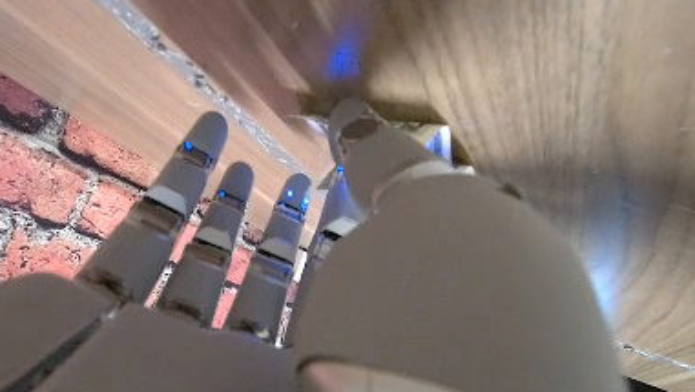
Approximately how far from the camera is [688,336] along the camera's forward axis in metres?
0.27

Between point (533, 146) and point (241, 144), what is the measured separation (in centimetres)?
16.5

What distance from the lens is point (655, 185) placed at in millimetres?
136

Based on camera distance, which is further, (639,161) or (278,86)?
(278,86)

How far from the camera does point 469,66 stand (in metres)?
0.12

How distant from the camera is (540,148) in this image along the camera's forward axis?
0.14 m

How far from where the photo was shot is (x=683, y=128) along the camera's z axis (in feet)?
0.36

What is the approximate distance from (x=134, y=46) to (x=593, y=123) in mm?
176

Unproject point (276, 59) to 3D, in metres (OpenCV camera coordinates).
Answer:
(-0.026, -0.044, 0.145)

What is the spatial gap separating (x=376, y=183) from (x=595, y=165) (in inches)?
3.21

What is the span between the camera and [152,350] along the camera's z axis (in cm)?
5.7

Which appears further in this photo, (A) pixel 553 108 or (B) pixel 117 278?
(A) pixel 553 108

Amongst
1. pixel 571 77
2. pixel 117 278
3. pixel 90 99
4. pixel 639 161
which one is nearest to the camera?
pixel 117 278

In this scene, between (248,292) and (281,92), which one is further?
(281,92)

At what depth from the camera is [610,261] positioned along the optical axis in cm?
20.4

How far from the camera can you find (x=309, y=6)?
0.12 meters

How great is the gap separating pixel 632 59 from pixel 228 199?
120 millimetres

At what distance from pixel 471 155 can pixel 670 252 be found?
87mm

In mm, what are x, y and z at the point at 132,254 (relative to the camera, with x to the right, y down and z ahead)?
(-54, 13, 94)

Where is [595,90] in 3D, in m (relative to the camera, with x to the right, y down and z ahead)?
(0.058, -0.023, 0.108)

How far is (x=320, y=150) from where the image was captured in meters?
0.21

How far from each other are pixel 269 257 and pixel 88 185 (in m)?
0.34

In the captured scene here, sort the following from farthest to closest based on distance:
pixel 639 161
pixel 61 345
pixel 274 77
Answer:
pixel 274 77 > pixel 639 161 > pixel 61 345
